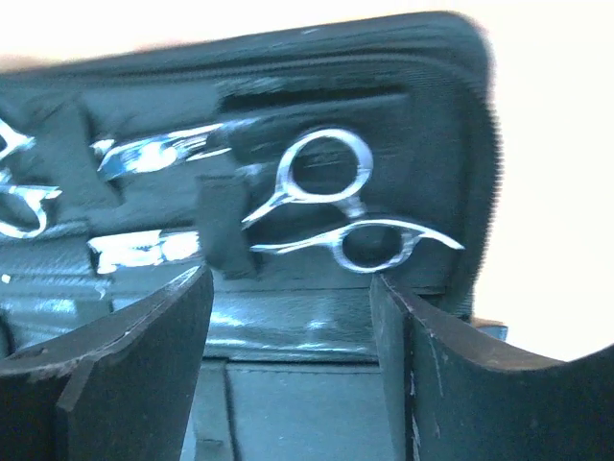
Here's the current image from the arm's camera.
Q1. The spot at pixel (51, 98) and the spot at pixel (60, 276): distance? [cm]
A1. 7.3 centimeters

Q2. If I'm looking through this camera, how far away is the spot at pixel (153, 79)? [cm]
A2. 12.5 centimeters

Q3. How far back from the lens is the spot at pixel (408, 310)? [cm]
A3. 9.9 centimeters

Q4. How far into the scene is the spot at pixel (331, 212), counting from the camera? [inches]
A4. 5.4 inches

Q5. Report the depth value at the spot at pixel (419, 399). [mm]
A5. 84 millimeters

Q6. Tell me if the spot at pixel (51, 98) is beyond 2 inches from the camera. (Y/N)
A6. Y

